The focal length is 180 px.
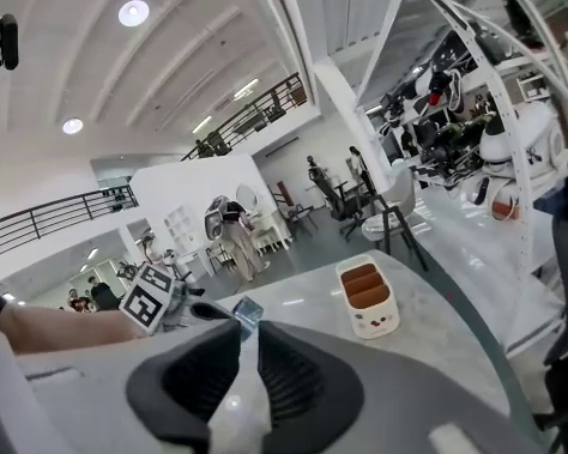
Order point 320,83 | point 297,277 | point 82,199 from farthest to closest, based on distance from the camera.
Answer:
point 82,199
point 320,83
point 297,277

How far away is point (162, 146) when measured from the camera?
6.154m

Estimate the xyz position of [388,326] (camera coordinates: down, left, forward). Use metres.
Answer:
(0.194, -0.216, 0.322)

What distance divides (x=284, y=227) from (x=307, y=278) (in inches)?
120.75

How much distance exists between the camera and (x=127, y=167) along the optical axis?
5.072 metres

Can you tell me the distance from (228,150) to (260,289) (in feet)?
17.727

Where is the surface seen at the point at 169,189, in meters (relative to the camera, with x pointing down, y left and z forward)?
(-1.004, 2.952, 4.076)

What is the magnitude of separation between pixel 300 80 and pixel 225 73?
10.802ft

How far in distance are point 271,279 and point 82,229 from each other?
498.3 centimetres

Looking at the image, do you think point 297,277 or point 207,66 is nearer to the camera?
point 297,277

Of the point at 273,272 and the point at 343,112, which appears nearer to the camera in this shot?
the point at 343,112

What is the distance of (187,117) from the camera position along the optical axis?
6.644 metres

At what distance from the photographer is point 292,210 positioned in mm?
3865

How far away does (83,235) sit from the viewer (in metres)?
2.900

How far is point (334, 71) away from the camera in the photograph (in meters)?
1.976

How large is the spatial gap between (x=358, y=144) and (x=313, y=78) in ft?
4.651

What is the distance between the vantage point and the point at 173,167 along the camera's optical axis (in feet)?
12.688

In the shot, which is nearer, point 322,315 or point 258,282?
point 322,315

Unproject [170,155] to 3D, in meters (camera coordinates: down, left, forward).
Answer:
(-3.262, 4.883, 6.693)

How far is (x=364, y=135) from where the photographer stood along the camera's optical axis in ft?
7.103

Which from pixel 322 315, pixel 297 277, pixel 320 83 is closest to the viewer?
pixel 322 315

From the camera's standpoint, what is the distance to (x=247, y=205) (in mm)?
3849

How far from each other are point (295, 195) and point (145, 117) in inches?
252.94
